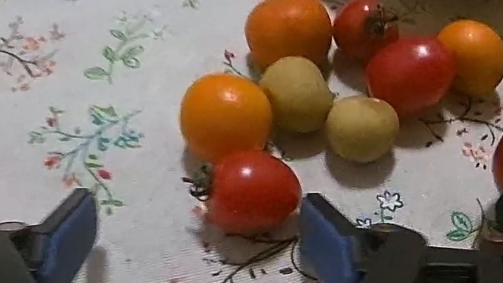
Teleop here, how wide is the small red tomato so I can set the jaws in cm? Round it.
3 cm
